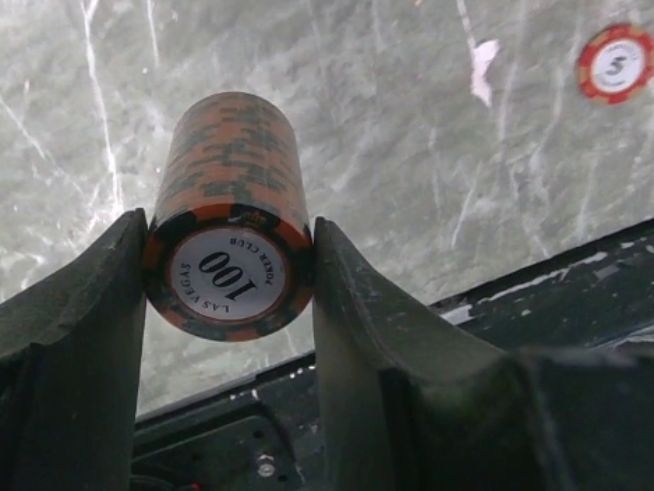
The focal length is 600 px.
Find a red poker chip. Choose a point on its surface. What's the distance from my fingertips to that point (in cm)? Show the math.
Where the fingertips would meet: at (237, 231), depth ≈ 14.9 cm
Red poker chip: at (618, 59), depth ≈ 29.6 cm
Ahead = object depth - fingertip depth = 29.6 - 14.9 = 14.7 cm
Right of the fingertips ≈ 18.2 cm
Down from the fingertips ≈ -6.7 cm
Total distance = √(ahead² + right² + down²) = √(14.7² + 18.2² + (-6.7)²) = 24.3 cm
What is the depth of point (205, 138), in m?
0.159
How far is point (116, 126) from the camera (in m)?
0.292
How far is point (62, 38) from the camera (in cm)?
27.4
